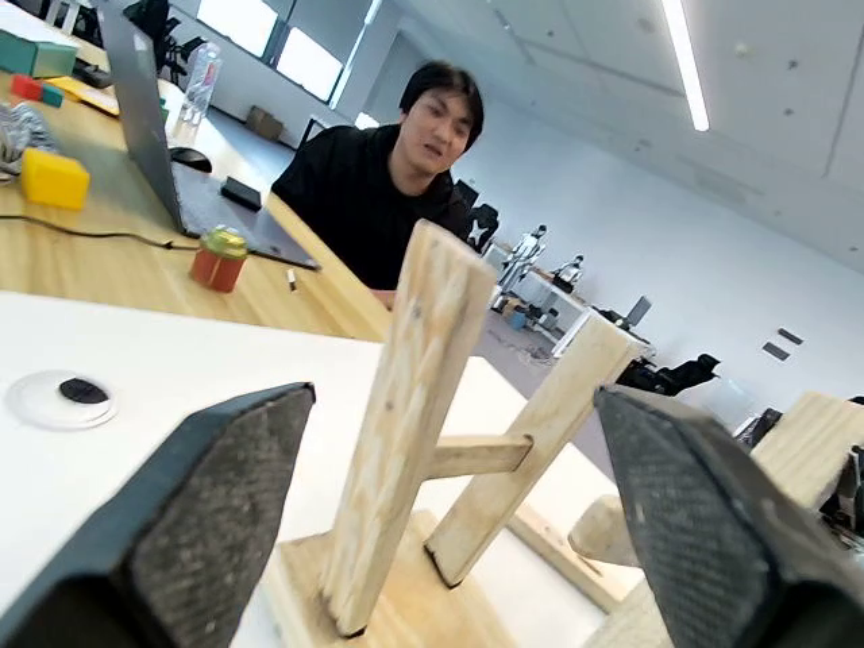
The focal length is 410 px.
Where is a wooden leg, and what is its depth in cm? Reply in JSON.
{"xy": [598, 354], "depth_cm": 25.7}
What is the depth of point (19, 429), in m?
0.250
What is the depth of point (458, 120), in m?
0.923
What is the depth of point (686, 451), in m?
0.063
